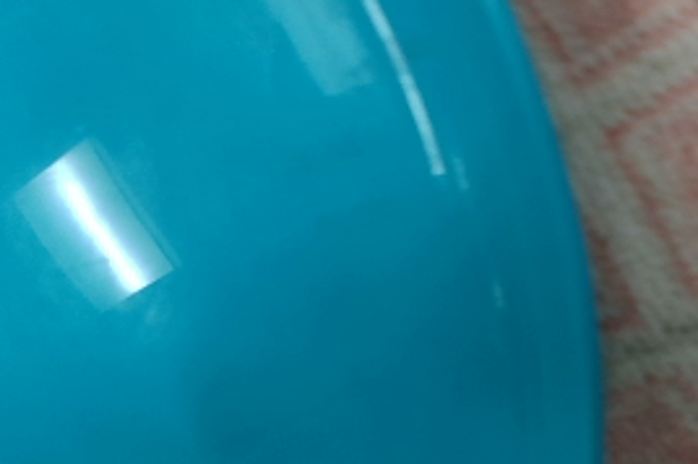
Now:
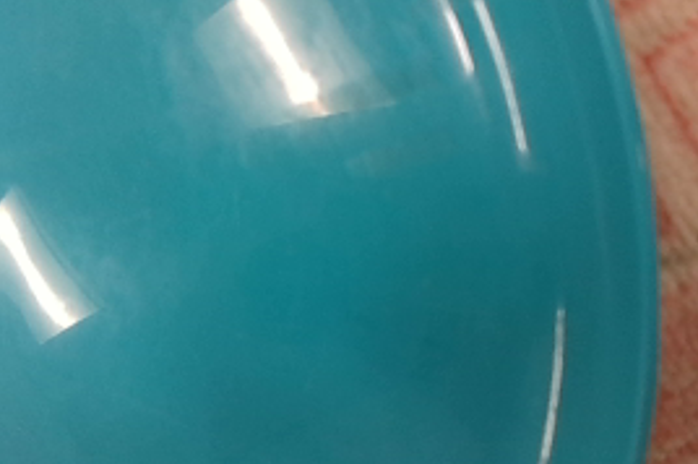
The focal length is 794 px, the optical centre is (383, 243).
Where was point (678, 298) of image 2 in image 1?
[644, 389]
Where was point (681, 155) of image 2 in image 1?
[646, 240]
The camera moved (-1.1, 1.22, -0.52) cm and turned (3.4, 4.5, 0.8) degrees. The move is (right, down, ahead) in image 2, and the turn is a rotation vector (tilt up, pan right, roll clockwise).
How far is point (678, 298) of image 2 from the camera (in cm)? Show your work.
Match in image 1: (644, 389)
Lens distortion: small
Corrected for the turn = (644, 389) rotated by (-3.4, -4.5, -0.8) degrees = (582, 431)
Shift in y = 431 - 298 = 133 px
Pixels from centre = 431 - 243 = 188 px
Depth = (focal length · move down - pixels from centre · move ahead) / shift = (794 · 1.22 - 188 · (-0.52)) / 133 = (968.68 - (-97.76)) / 133 = 1066.44 / 133 = 8.0 cm
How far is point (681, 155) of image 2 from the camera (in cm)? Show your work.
Match in image 1: (646, 240)
Lens distortion: small
Corrected for the turn = (646, 240) rotated by (-3.4, -4.5, -0.8) degrees = (579, 284)
Shift in y = 284 - 155 = 129 px
Pixels from centre = 284 - 243 = 41 px
Depth = (focal length · move down - pixels from centre · move ahead) / shift = (794 · 1.22 - 41 · (-0.52)) / 129 = (968.68 - (-21.32)) / 129 = 990 / 129 = 7.7 cm
